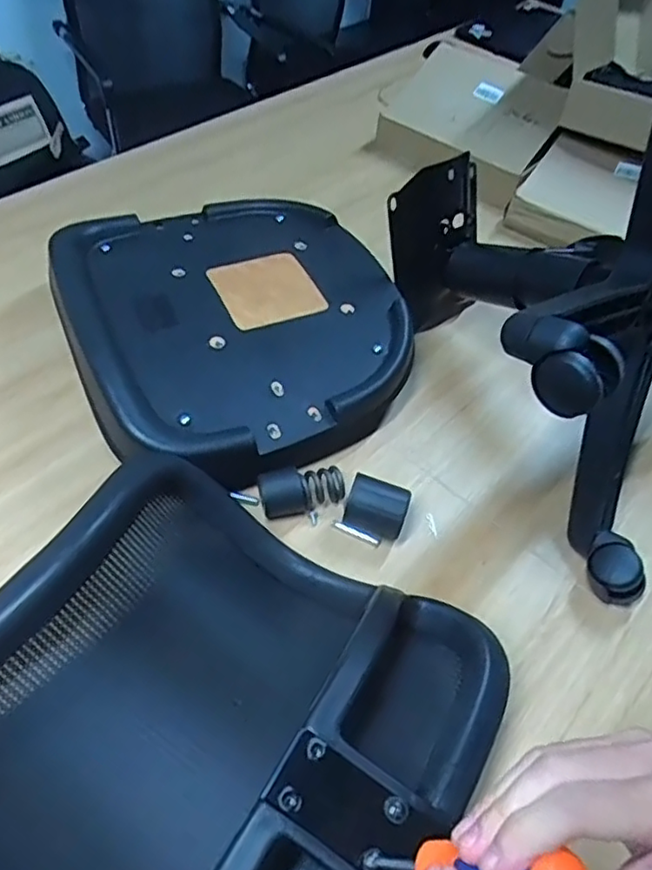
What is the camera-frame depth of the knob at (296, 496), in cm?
68.5
